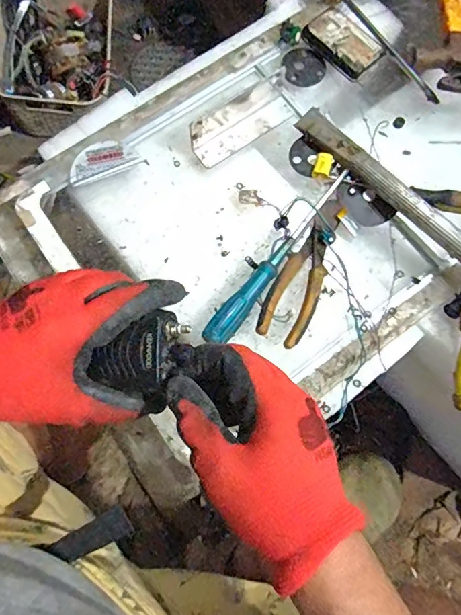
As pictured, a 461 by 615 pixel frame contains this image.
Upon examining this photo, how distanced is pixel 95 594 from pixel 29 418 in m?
0.139

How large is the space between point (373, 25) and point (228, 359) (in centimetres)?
54.4

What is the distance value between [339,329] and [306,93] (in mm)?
300

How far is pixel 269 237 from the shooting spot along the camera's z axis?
49.7 centimetres

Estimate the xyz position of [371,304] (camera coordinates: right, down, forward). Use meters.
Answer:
(0.152, -0.005, 0.483)

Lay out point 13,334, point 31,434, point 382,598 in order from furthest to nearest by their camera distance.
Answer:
1. point 31,434
2. point 13,334
3. point 382,598

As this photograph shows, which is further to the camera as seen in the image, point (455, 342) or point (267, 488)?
point (455, 342)

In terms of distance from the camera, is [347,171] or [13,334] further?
[347,171]

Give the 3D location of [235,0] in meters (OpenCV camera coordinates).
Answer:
(0.010, -0.603, 0.832)

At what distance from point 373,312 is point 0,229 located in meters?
0.427

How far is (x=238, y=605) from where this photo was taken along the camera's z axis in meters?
0.433

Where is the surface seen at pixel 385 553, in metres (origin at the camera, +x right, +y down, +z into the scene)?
(0.233, 0.368, 0.701)

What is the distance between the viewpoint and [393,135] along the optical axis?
0.530 metres

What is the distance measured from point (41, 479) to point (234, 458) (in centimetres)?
30.5

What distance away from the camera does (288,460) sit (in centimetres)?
24.5

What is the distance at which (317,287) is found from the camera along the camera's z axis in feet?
1.536

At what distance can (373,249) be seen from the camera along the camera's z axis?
499mm

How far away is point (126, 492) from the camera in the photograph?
2.383 feet

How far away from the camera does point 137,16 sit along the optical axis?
2.950ft

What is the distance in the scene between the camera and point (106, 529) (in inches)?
13.61

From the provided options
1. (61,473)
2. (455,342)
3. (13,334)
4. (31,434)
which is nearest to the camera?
(13,334)

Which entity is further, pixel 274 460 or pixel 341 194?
pixel 341 194

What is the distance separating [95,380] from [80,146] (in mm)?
336
